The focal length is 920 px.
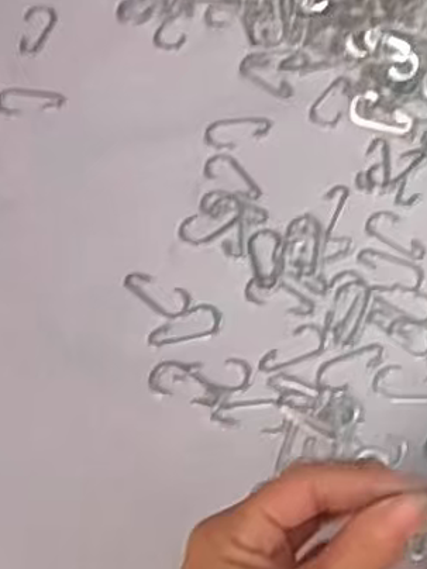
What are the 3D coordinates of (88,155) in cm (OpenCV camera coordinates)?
(-6.6, -6.9, 50.6)

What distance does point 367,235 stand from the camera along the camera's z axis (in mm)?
470

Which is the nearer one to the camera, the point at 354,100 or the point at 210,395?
the point at 210,395

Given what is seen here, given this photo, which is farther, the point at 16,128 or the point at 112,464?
the point at 16,128

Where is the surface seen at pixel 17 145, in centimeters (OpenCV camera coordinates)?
(-10.4, -7.4, 51.1)

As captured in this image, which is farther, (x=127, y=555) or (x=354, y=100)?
(x=354, y=100)

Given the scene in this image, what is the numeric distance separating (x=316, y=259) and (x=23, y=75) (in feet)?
0.65

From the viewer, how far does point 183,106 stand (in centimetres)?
51.5

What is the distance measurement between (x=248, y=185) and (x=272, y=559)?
230 millimetres

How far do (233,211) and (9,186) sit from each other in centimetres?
11.9

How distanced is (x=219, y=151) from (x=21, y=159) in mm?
105

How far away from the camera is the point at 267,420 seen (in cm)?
42.9

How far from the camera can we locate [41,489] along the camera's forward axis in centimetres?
42.2

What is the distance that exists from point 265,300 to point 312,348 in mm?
35

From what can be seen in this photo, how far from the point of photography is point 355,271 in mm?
460

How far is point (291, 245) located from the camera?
468 mm

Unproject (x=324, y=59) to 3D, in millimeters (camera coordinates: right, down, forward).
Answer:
(64, -128, 521)

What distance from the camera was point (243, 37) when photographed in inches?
20.94

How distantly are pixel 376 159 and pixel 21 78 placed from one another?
0.664ft

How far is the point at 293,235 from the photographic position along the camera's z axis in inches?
18.53

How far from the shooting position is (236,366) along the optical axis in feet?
1.45
